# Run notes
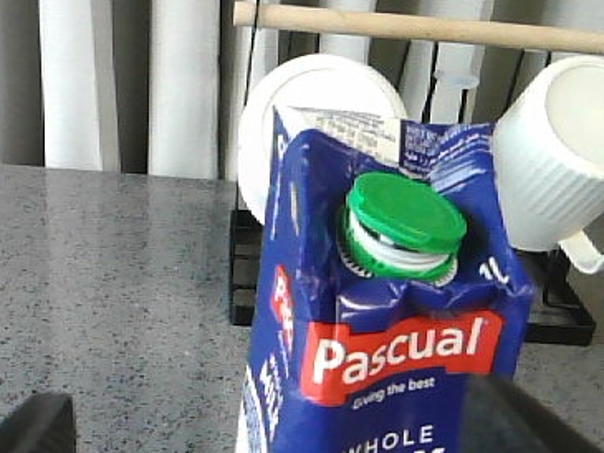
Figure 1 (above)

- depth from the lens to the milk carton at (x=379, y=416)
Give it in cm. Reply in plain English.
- Depth: 19.7 cm.
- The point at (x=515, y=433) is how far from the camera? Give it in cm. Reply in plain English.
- About 9.6 cm.
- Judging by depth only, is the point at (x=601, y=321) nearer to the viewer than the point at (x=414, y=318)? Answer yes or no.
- no
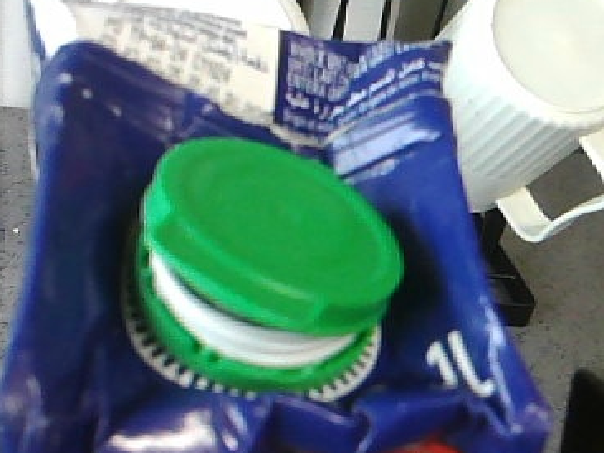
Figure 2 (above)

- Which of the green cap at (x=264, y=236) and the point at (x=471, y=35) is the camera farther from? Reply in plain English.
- It's the point at (x=471, y=35).
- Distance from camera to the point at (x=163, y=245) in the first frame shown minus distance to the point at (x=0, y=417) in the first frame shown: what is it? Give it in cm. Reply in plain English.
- The point at (x=163, y=245) in the first frame shown is farther by 16.7 cm.
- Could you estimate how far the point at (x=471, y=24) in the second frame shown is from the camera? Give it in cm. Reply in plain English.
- Somewhere near 31.7 cm.
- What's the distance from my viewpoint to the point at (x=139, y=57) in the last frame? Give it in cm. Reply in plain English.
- 10.9 cm.
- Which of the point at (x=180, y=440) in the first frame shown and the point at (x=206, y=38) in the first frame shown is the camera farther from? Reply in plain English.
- The point at (x=206, y=38) in the first frame shown is the farther one.
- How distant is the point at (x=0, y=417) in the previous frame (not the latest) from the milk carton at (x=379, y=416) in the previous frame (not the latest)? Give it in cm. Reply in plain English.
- Estimated: 26.2 cm.
